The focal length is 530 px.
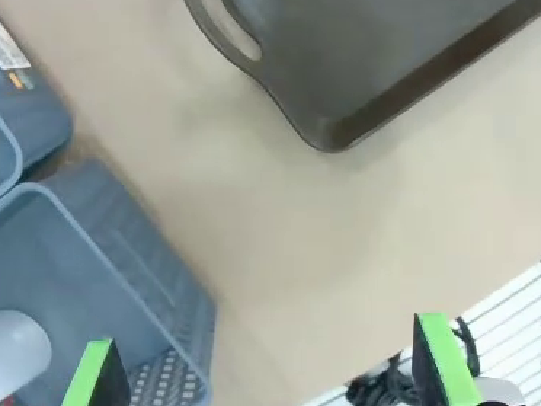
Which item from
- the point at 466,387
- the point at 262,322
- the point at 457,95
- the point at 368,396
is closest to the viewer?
the point at 466,387

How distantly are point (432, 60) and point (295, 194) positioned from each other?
0.168m

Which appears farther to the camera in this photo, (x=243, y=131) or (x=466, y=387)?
(x=243, y=131)

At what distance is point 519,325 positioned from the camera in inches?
26.04

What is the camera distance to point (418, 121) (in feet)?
1.470

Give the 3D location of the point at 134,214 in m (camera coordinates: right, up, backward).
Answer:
(-0.120, -0.011, -0.457)

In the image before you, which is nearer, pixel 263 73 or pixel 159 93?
pixel 263 73

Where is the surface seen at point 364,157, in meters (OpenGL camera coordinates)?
(0.083, 0.039, -0.460)

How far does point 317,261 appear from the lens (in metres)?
0.492

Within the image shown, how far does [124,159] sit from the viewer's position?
1.531 ft

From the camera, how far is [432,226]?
0.478m

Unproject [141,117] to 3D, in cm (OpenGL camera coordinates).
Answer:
(-11.3, 7.6, -45.4)

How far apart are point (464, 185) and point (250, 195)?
0.646 feet

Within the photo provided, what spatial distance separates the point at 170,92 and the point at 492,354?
554 mm

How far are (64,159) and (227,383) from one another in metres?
0.286

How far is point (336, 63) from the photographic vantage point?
0.430 metres

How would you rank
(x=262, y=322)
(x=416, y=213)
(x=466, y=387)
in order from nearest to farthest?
(x=466, y=387)
(x=416, y=213)
(x=262, y=322)

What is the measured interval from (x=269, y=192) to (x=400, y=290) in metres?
0.161

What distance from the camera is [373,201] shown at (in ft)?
1.549

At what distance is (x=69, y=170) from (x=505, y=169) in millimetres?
384

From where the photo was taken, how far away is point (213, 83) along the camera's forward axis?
17.44 inches

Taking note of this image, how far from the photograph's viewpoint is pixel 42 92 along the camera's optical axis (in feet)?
1.395
